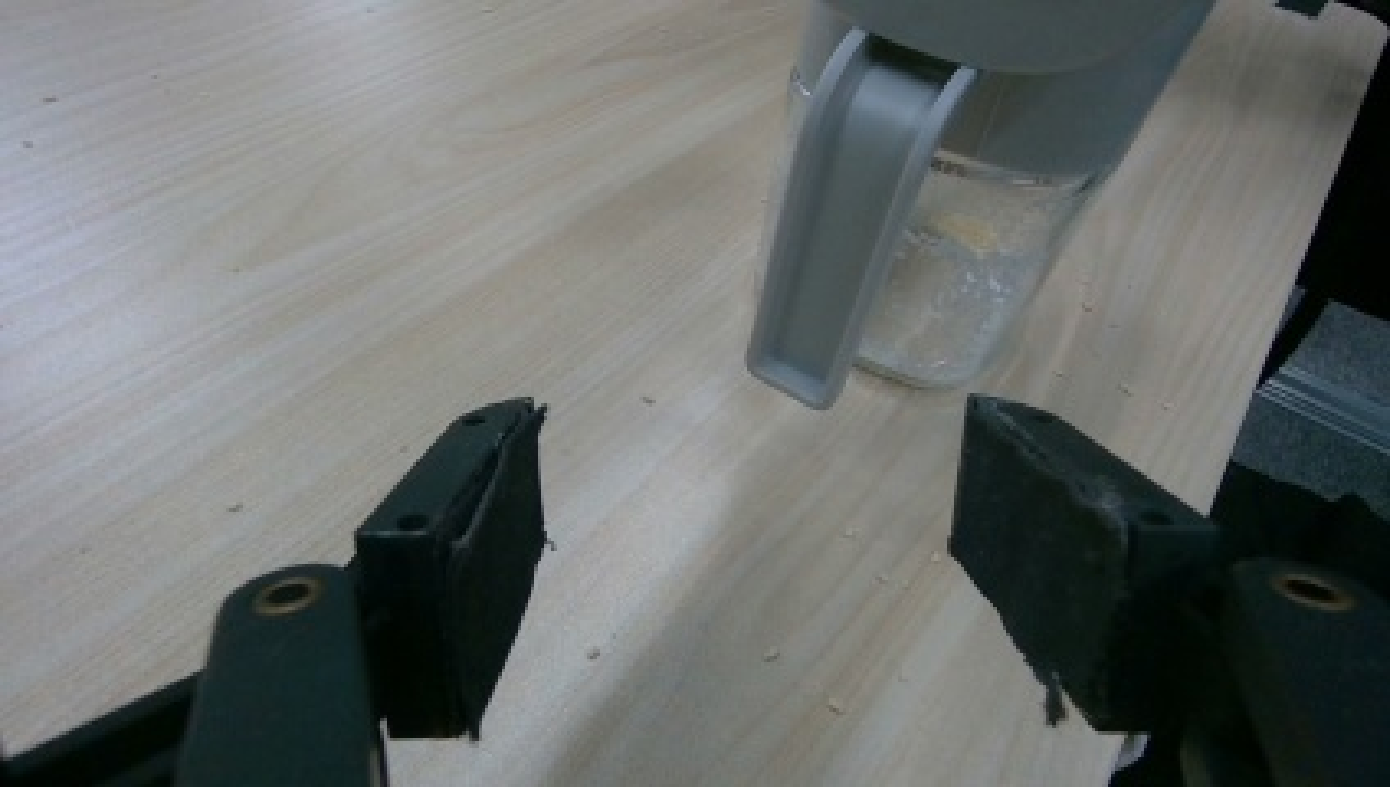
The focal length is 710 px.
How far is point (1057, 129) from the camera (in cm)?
13.2
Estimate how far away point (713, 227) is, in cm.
23.0
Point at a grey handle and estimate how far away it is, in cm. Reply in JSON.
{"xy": [886, 96], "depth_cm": 12.0}
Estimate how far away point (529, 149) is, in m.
0.251
